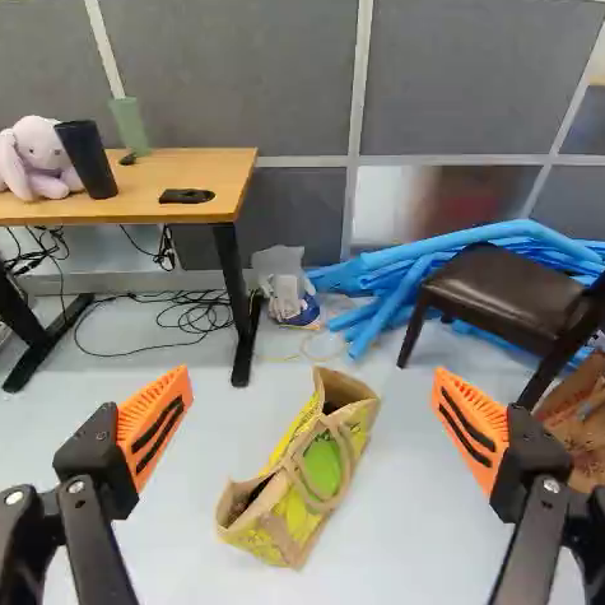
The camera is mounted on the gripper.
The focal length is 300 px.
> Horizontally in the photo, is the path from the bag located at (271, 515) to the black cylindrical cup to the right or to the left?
Left
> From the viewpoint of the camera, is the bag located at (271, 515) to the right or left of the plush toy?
Right
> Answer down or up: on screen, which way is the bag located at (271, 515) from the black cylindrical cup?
Down
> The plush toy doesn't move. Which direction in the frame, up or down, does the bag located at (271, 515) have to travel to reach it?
Up
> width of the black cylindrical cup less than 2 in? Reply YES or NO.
NO
